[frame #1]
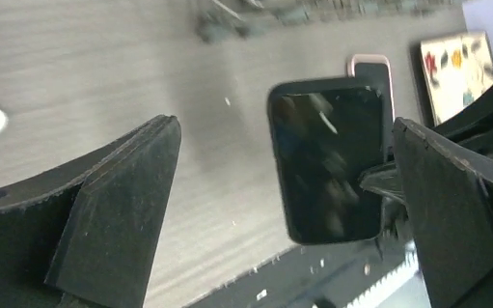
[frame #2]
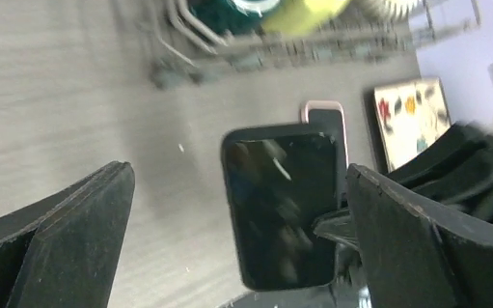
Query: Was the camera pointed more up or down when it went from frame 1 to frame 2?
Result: Up.
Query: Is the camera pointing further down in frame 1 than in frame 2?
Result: Yes.
